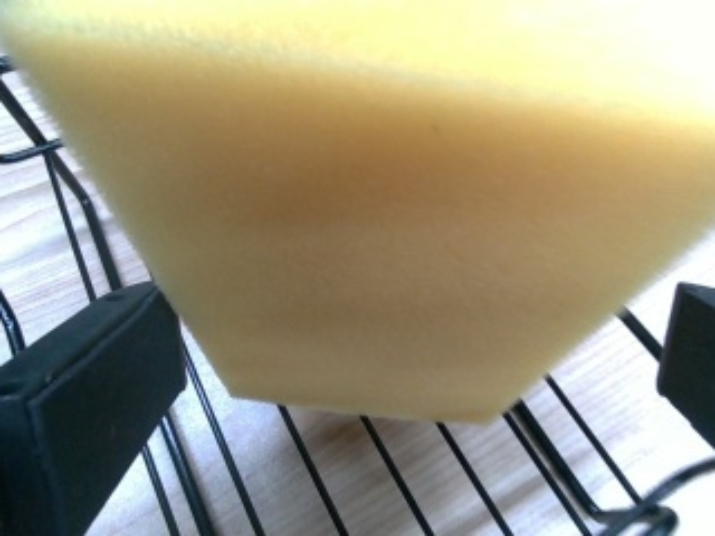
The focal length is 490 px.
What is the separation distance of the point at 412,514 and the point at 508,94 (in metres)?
0.144

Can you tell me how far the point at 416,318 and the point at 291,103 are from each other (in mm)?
42

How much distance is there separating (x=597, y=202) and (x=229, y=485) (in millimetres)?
144

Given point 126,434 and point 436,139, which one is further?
point 126,434

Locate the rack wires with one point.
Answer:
(557, 447)

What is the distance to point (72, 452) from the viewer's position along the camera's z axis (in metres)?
0.060

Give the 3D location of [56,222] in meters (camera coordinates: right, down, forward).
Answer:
(-0.120, -0.018, 0.196)

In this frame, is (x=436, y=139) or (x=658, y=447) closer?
(x=436, y=139)

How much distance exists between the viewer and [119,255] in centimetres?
18.9

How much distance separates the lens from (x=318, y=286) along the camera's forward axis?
69mm

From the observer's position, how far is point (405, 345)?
0.274 feet

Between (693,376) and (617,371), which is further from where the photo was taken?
(617,371)

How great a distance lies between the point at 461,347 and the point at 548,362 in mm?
17

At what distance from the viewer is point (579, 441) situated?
0.161m

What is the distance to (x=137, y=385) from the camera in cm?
7.4

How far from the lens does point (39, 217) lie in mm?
197

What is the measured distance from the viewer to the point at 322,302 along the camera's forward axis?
2.88 inches

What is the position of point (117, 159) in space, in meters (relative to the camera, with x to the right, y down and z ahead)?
(-0.024, -0.011, 0.049)

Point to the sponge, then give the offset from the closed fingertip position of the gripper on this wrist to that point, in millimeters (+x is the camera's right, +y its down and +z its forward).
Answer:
[398,202], offset (-8, -14, -62)
